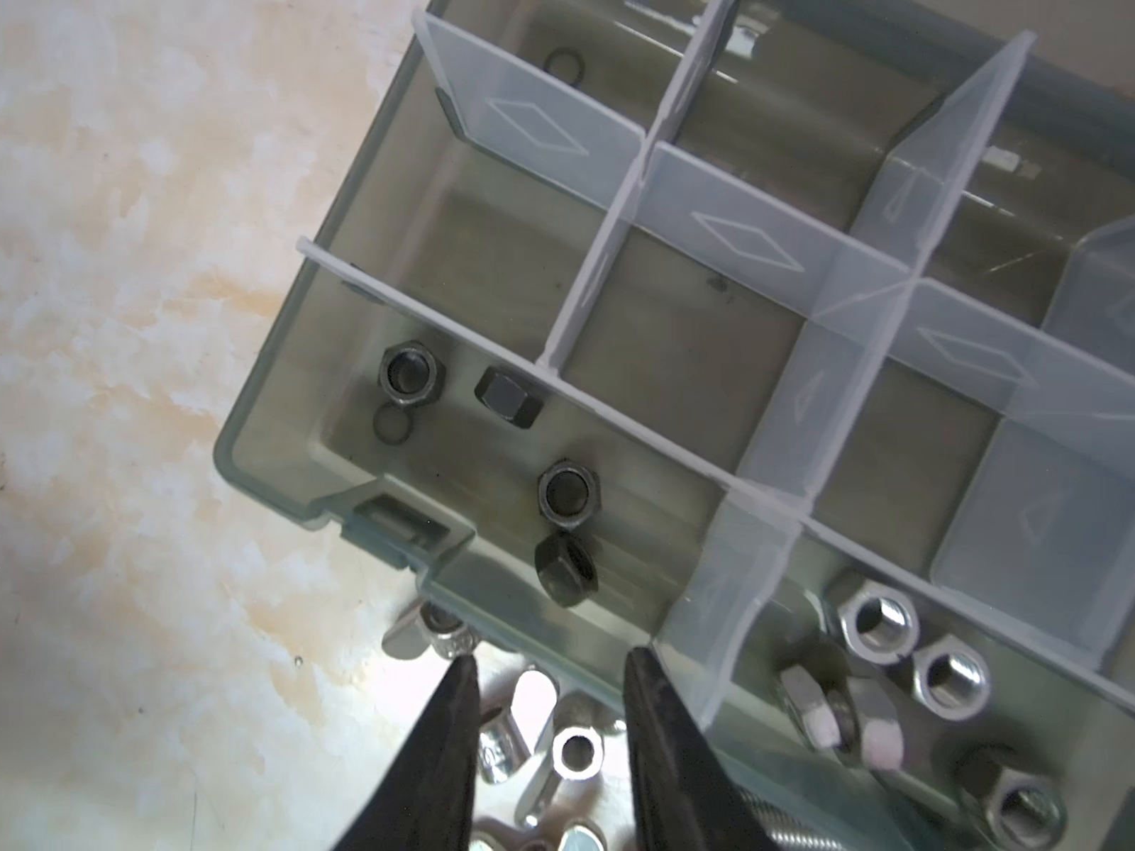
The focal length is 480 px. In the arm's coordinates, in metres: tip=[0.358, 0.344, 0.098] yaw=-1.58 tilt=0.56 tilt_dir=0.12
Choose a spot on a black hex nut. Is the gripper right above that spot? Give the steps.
Black hex nut: at (567, 571)
Where the gripper would land: (572, 600)
Offset right in the picture ≈ -0.002 m
Offset up in the picture ≈ 0.009 m
Picture right, in the arm's axes = (cos(yaw), sin(yaw)) = (cos(-1.58), sin(-1.58)) = (-0.009, -1.000)
Picture up, in the arm's axes = (-sin(yaw), cos(yaw)) = (1.000, -0.009)
Move = offset right × picture right + offset up × picture up = -0.002 × (-0.009, -1.000) + 0.009 × (1.000, -0.009) = (0.009, 0.002) m
Target = tip + move = (0.358, 0.344) + (0.009, 0.002) = (0.367, 0.346) m
Length of the move = √(0.009² + 0.002²) = 0.009 m
Lined up (within 0.02 m)? 0.009 < 0.02, so yes
